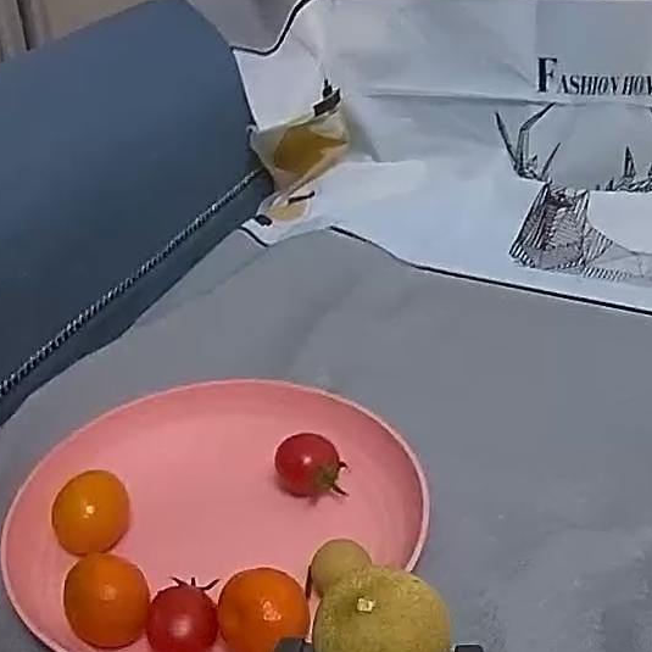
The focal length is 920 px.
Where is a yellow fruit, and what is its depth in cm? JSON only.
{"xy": [380, 633], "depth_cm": 13.2}
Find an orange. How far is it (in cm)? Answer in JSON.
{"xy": [102, 600], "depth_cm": 35.3}
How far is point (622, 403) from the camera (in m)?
0.487
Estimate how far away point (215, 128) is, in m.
0.623
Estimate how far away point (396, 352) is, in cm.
53.2
